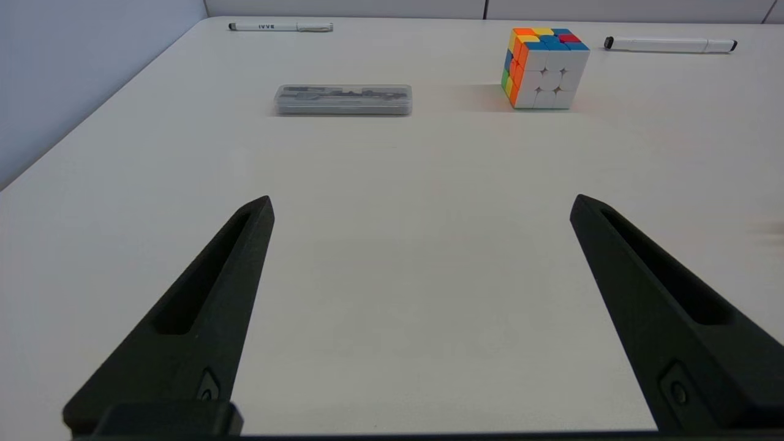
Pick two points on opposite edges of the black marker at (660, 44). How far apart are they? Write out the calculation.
Physical size ≈ 15.7 cm
Edge pixels: (604, 43), (735, 47)
Apparent size = sqrt((735 - 604)^2 + (47 - 43)^2) = 131 px
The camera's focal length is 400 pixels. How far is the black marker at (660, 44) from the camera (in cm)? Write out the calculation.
Depth = focal length * physical size / apparent size = 400 * 15.7 / 131 = 47.9 cm
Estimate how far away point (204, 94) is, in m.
0.394
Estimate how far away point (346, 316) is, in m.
0.203
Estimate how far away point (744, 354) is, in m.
0.066
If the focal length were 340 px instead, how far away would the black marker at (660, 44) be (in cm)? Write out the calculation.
Depth = focal length * physical size / apparent size = 340 * 15.7 / 131 = 40.7 cm
